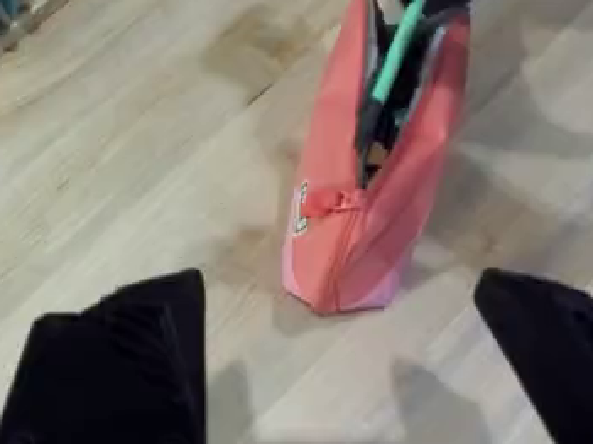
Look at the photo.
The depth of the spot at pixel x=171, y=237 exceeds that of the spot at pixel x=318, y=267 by 68 mm.
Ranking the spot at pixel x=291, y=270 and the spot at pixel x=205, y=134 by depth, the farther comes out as the spot at pixel x=205, y=134.
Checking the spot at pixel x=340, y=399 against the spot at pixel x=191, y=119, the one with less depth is the spot at pixel x=340, y=399.
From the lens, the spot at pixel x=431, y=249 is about 461 mm away.
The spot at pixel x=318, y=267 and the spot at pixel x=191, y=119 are 186 mm apart.
